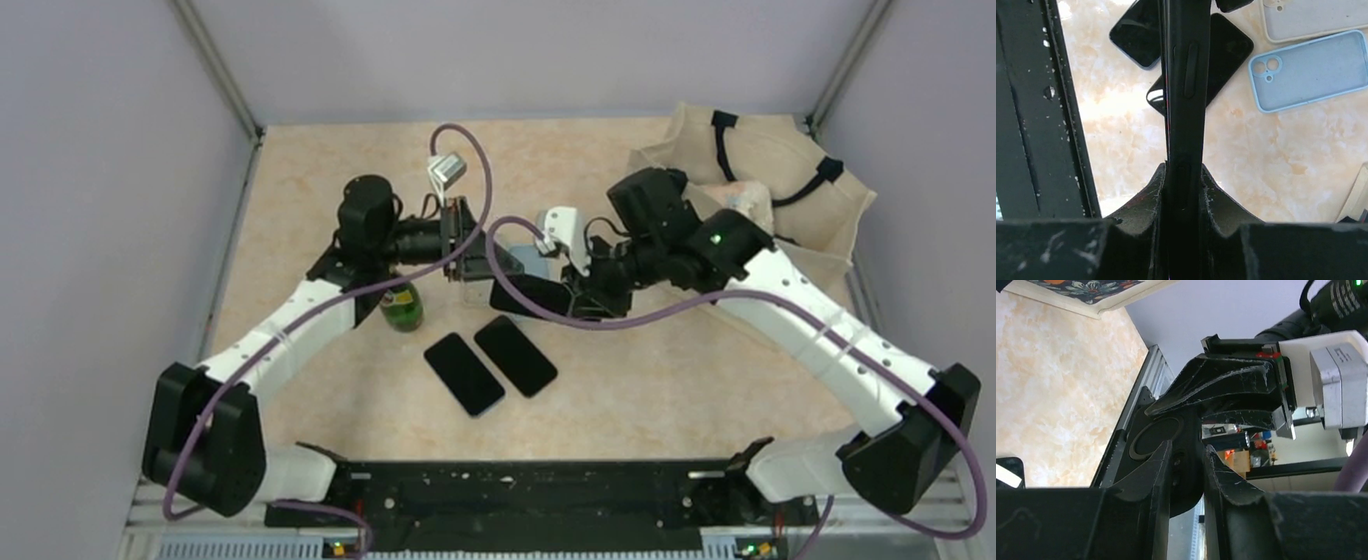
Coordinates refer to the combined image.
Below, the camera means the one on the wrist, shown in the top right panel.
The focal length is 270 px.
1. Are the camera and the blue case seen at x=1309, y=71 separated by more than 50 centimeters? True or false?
false
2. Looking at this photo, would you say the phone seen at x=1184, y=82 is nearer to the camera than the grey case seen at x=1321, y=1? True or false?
true
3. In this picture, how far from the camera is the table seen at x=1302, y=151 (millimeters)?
352 millimeters.
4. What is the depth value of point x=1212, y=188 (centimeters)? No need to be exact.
I'd estimate 10 centimeters.
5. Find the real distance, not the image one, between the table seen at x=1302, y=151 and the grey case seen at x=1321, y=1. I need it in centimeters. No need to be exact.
Looks like 20 centimeters.
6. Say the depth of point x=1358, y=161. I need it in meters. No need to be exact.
0.35 meters or so.
